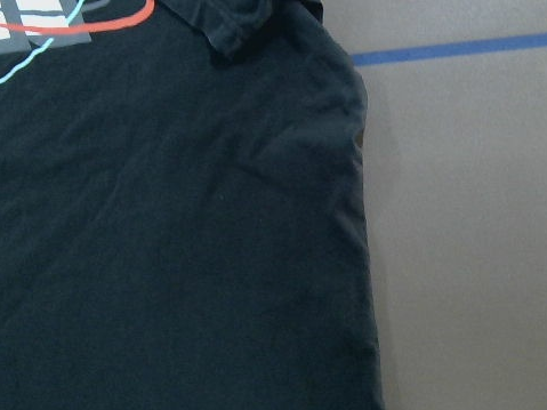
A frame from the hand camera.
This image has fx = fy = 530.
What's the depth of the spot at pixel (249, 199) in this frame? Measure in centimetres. approx. 35.0 cm
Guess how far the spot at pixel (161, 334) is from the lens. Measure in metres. approx. 0.339 m
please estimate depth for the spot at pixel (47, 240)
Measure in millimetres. approx. 375 mm
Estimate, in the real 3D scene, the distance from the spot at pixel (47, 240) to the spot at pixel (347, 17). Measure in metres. approx. 0.261 m
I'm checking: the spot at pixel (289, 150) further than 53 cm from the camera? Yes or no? no
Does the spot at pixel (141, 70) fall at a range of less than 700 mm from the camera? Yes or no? yes
